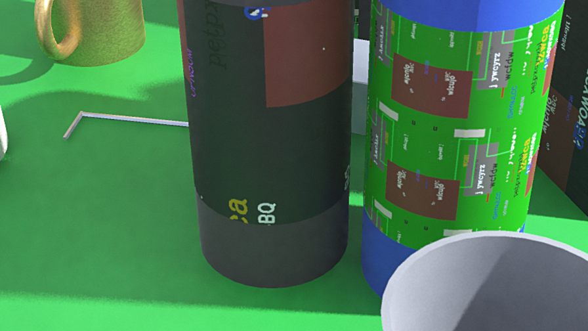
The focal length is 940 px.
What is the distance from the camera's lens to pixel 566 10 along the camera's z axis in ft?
1.528

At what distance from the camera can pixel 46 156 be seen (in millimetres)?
540

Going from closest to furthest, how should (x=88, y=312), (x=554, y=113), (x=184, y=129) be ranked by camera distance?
(x=88, y=312)
(x=554, y=113)
(x=184, y=129)

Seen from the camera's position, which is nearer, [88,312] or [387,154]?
[387,154]

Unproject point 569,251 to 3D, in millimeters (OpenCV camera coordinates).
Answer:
(100, 31, 338)

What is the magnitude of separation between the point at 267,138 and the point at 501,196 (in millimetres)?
102

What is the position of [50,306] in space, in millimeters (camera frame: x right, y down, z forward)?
(-115, 67, 443)

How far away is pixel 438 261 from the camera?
34.3 cm

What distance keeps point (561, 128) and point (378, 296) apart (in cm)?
13.8

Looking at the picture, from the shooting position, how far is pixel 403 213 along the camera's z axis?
405 mm

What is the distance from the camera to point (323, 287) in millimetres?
451

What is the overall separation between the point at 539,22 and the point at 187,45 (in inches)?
5.63

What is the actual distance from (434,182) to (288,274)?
0.315ft

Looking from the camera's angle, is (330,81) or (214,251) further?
(214,251)

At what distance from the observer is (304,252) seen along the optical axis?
1.448 feet

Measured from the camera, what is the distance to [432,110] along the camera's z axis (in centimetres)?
36.7

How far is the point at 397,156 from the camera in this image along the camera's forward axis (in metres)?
0.391

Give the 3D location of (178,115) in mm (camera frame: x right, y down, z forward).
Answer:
(-71, -31, 573)

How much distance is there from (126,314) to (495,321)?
17.4 centimetres

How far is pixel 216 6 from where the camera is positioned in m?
0.366

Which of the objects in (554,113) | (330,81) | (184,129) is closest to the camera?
(330,81)

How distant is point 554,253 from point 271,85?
0.425 feet

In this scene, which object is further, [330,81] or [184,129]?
[184,129]
